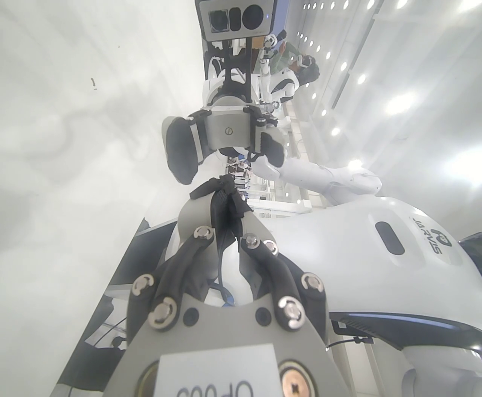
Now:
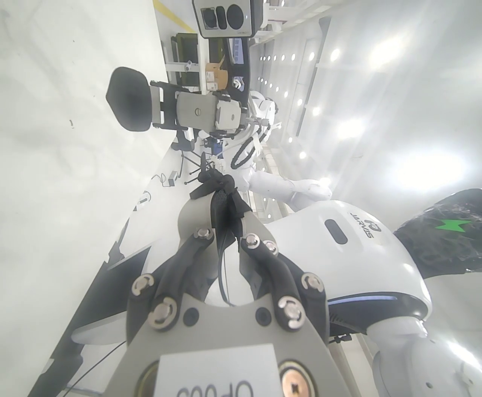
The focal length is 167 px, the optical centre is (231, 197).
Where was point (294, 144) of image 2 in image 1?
[327, 118]
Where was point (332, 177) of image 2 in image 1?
[364, 160]
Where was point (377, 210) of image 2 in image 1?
[410, 201]
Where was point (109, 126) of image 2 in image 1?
[136, 89]
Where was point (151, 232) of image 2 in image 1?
[171, 200]
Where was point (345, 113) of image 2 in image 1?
[398, 83]
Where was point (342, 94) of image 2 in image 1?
[400, 58]
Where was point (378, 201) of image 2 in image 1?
[413, 192]
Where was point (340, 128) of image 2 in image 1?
[387, 102]
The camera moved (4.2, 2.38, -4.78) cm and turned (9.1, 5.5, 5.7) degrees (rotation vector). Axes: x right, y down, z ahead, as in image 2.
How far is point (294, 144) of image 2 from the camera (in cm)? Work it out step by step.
Same point in image 1: (327, 118)
Lens distortion: small
Corrected for the turn = (327, 118) rotated by (-9.1, -5.5, -5.7) degrees = (296, 144)
Disparity in x = 296 - 294 = 2 px, too small to triangulate
Depth ≈ 575.7 cm
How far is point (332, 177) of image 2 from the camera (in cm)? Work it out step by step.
Same point in image 1: (364, 160)
Lens distortion: small
Corrected for the turn = (364, 160) rotated by (-9.1, -5.5, -5.7) degrees = (334, 178)
Disparity in x = 334 - 332 = 2 px, too small to triangulate
Depth ≈ 460.1 cm
